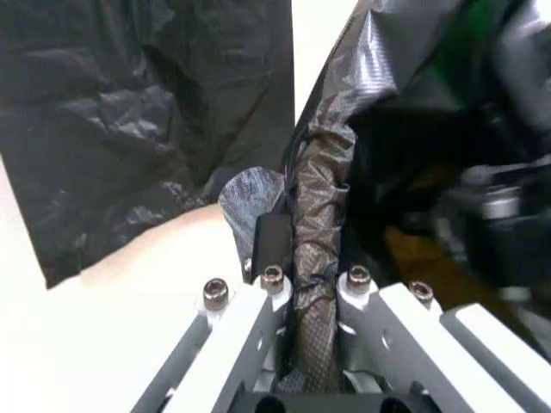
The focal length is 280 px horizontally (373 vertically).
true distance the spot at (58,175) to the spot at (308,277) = 9.8 inches.
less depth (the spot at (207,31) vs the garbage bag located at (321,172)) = The garbage bag located at (321,172).
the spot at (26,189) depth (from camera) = 8.7 inches.
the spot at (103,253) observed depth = 11.4 inches.
